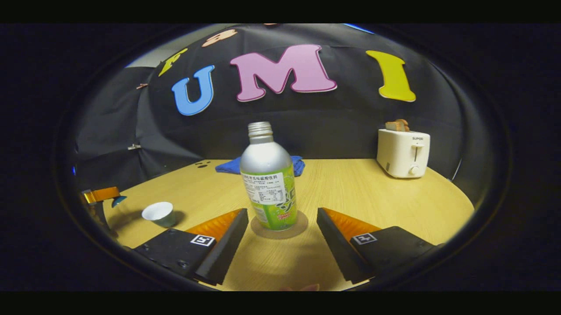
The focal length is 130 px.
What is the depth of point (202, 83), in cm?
37.2
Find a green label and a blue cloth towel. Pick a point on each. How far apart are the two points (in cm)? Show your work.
Green label: at (269, 186), depth ~ 14.8 cm
Blue cloth towel: at (230, 166), depth ~ 49.7 cm
Gap in the image plane ~ 18.7 cm
Depth gap = 49.7 - 14.8 = 34.9 cm
Total distance = sqrt(gap in the image plane**2 + depth gap**2) = sqrt(18.7**2 + 34.9**2) = 39.6 cm
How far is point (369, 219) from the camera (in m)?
0.173
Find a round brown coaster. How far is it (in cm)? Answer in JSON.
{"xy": [265, 233], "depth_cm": 18.6}
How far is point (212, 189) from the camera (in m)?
0.367
